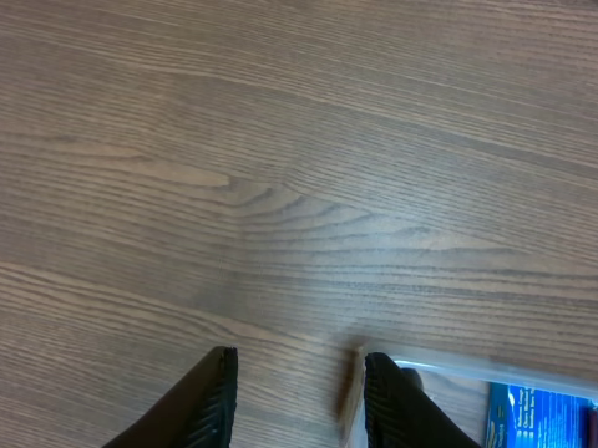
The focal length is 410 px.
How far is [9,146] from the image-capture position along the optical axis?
0.366 meters

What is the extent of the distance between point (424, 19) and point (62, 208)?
1.247 ft

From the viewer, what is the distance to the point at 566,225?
373mm

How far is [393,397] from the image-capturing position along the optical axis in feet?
0.229

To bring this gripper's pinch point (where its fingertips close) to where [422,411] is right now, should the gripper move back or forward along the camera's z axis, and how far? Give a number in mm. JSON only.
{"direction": "back", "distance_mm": 30}

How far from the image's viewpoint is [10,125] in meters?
0.368

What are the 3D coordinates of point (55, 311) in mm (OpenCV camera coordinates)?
(-215, 78, 355)

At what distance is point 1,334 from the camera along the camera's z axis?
13.86 inches

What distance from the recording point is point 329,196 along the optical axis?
37.0 centimetres

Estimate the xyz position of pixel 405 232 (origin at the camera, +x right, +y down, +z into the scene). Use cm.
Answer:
(9.7, 0.7, 36.9)

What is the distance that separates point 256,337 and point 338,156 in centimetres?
18.0

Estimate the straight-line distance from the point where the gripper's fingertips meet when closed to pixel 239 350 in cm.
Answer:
27.7

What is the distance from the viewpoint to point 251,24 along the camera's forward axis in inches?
15.02

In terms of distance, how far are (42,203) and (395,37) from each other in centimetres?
36.0

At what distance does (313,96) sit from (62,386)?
342 millimetres

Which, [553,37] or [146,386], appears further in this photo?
[553,37]

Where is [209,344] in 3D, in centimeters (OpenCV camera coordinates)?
(-7.8, 10.6, 35.6)

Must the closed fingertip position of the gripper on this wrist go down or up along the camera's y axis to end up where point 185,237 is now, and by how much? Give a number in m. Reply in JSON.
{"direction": "up", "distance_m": 0.022}

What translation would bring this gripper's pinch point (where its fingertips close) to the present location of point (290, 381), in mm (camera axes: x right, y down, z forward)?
(-6, 105, 260)

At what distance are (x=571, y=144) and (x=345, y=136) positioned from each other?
0.215 m

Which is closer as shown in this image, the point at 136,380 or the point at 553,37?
the point at 136,380

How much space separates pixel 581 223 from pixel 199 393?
415 mm

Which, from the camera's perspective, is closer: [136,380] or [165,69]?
[136,380]

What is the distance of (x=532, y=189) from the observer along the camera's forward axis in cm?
37.5

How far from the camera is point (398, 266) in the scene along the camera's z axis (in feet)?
1.200
